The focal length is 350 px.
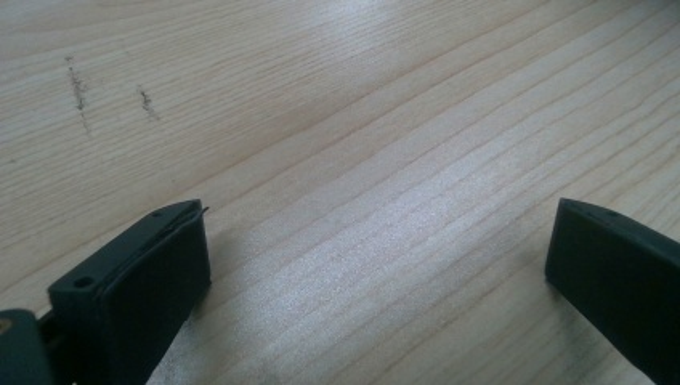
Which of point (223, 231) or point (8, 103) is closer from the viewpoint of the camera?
point (223, 231)

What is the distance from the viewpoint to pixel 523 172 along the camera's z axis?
11.1 cm

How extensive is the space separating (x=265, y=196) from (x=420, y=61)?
0.078m

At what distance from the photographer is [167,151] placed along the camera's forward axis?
0.378 feet

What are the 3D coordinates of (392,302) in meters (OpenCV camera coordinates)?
(0.014, 0.030, 0.094)

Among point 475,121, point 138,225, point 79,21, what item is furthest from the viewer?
point 79,21

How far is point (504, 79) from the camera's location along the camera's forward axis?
12.8 cm

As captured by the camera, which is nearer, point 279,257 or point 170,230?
point 170,230

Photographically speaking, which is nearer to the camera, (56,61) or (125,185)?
(125,185)

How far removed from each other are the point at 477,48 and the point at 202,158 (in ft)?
0.360

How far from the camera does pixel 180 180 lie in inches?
4.36

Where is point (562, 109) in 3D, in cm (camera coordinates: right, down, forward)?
(7.8, -2.9, 12.1)

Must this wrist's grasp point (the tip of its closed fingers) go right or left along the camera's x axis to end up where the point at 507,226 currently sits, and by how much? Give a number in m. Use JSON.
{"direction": "right", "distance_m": 0.040}

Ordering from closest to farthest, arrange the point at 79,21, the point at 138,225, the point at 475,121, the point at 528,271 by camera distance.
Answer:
the point at 138,225
the point at 528,271
the point at 475,121
the point at 79,21

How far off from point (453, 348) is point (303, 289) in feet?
0.137

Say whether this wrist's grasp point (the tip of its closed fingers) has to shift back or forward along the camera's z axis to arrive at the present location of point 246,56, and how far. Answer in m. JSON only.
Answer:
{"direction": "forward", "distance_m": 0.020}

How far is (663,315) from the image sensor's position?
0.194 feet

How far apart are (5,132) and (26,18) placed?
5.9cm

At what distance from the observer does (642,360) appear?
63mm

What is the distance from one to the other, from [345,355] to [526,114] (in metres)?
0.099

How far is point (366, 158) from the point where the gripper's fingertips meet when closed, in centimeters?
1.9

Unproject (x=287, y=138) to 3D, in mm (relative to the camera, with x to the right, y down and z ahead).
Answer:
(-18, -18, 117)

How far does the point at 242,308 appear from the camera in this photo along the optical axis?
93 millimetres

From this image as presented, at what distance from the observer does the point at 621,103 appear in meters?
0.122

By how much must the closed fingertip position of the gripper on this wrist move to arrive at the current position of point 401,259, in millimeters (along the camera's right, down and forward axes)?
(8, 11, -15)

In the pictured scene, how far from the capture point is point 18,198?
0.108 meters

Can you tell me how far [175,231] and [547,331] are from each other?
0.094 m
